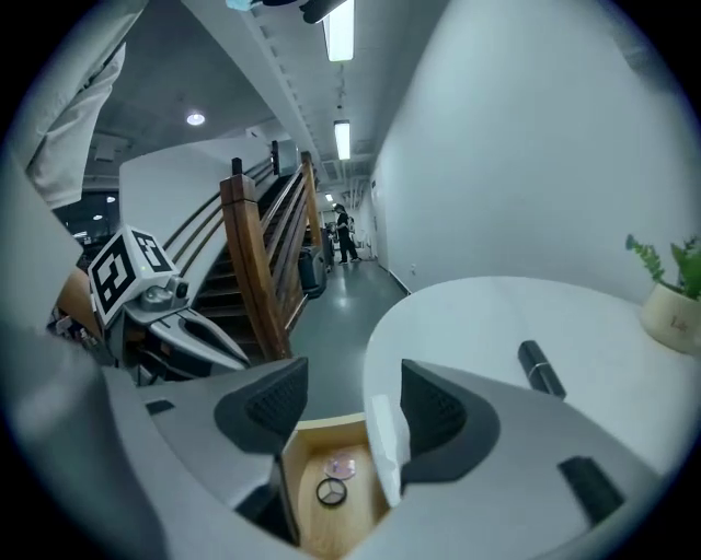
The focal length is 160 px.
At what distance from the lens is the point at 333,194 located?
14.093ft

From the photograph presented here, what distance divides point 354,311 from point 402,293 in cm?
73.5

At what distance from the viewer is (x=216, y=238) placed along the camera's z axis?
207.8cm

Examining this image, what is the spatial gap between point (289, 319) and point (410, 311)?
63.92 inches

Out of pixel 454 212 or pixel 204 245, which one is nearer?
pixel 454 212

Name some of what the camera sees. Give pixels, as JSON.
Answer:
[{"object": "compact", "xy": [331, 492]}, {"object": "tube", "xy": [541, 369]}]

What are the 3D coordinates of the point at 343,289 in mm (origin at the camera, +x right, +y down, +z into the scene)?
(-201, 153, 2644)

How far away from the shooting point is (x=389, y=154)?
78.63 inches

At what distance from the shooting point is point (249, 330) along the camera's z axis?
1.35 metres

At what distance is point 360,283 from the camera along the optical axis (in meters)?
2.79

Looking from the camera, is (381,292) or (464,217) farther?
(381,292)

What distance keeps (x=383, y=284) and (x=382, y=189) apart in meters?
1.67

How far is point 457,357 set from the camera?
0.517 feet

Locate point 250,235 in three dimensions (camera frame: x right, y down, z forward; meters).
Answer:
(-0.594, -0.249, 0.822)

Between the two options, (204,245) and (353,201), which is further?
(353,201)

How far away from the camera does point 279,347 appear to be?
41.19 inches

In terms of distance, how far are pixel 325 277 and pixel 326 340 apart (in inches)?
61.95

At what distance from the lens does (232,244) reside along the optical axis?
822 mm
